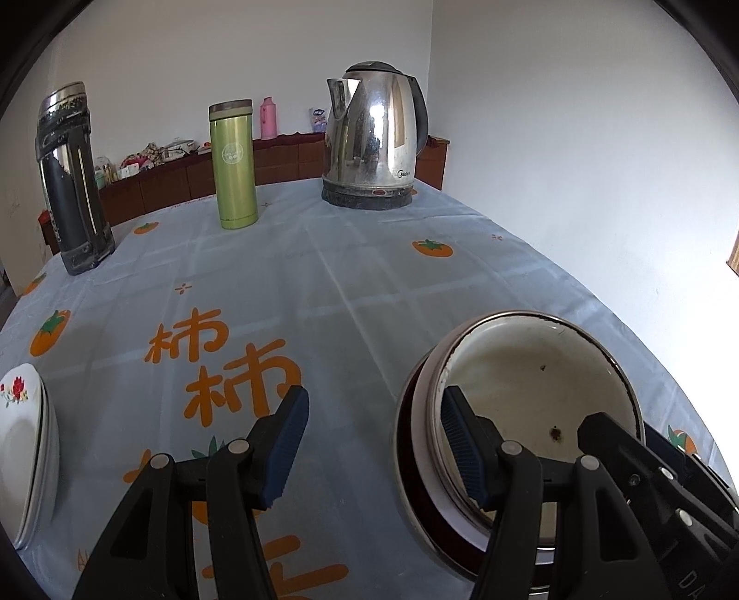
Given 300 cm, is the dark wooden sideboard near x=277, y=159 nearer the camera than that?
yes

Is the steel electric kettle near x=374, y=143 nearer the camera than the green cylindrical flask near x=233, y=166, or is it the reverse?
the green cylindrical flask

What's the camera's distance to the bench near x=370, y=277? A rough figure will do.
~27 cm

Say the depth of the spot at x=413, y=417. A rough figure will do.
~9 cm

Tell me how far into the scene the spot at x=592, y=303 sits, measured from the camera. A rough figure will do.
~27 cm

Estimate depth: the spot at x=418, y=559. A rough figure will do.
~10 cm

